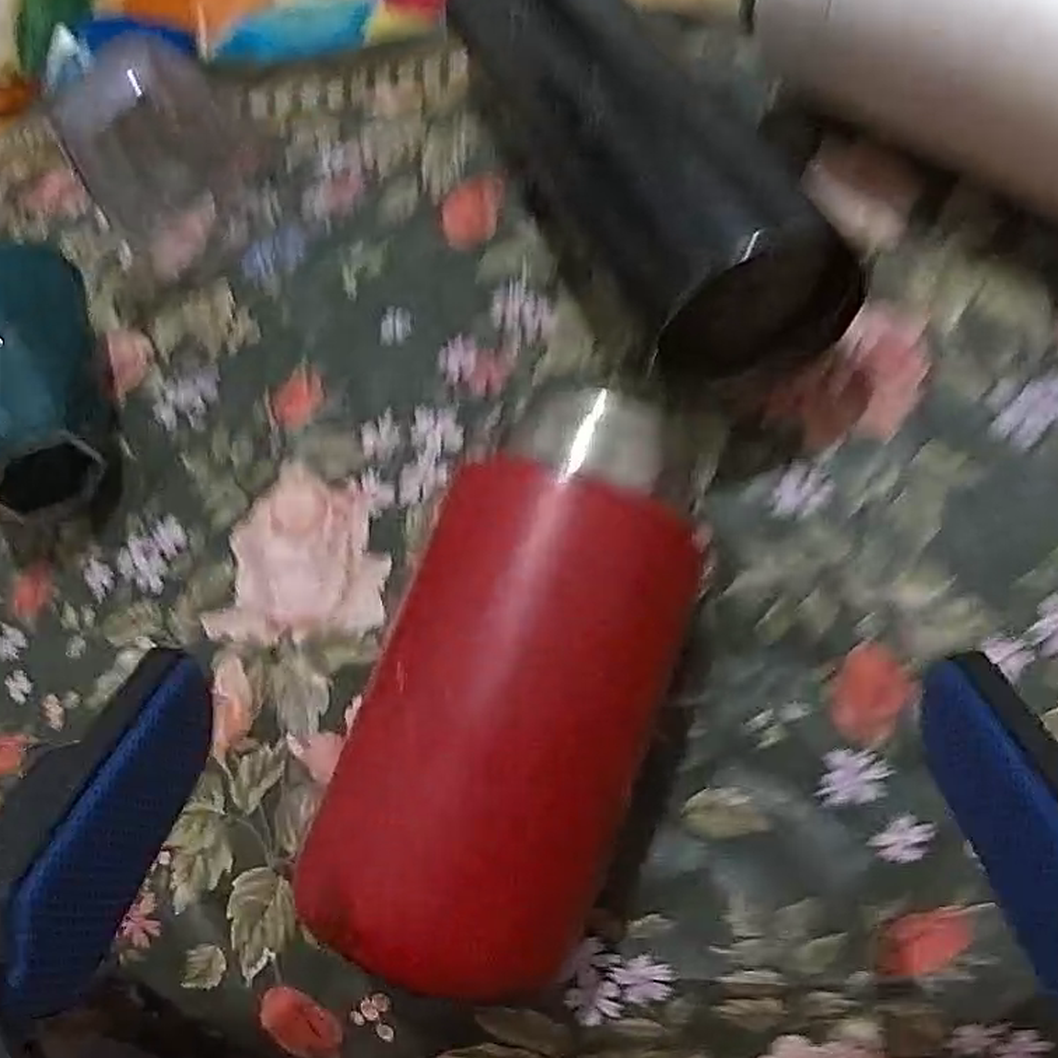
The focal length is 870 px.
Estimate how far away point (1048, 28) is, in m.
0.181
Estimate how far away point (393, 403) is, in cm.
25.9
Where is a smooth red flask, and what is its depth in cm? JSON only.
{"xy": [504, 717], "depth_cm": 14.7}
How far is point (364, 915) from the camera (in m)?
0.133
